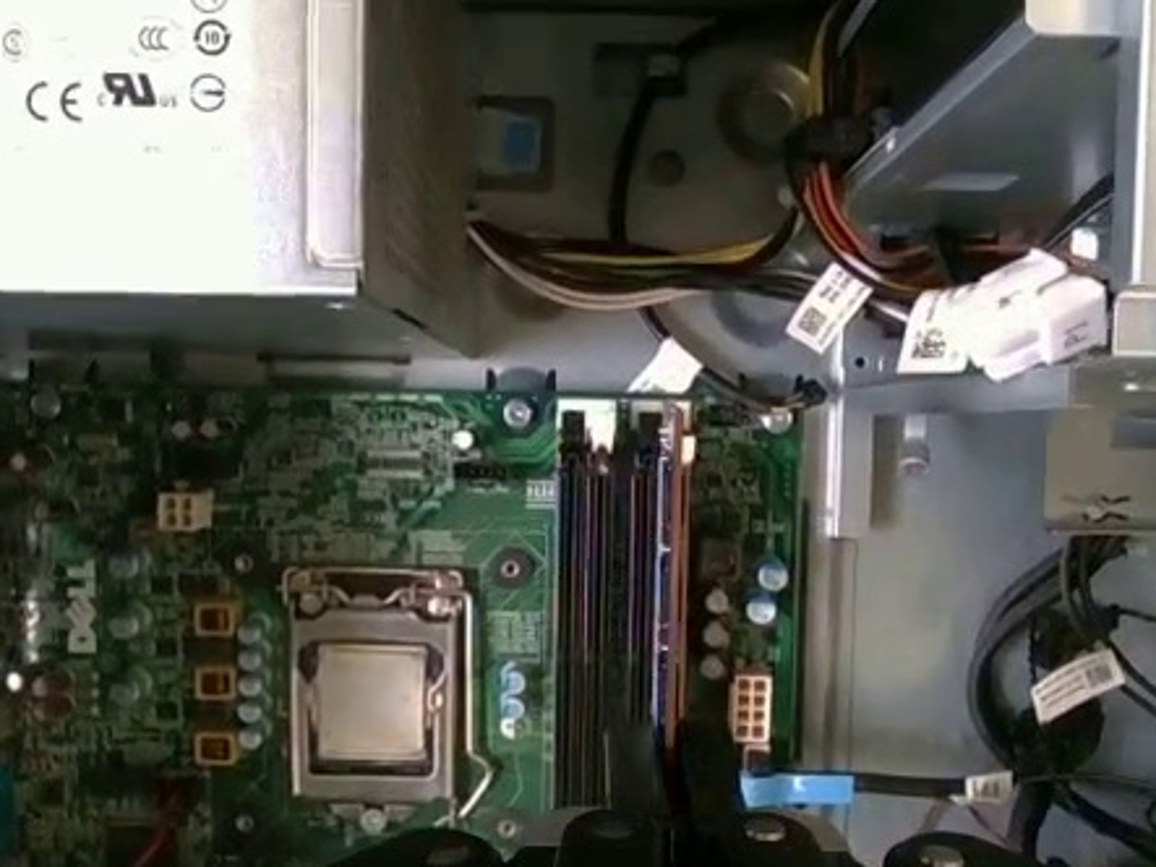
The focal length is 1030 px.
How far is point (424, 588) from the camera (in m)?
0.289
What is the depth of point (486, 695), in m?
0.293
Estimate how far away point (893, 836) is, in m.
0.311
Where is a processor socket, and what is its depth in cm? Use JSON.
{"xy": [382, 638], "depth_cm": 28.8}
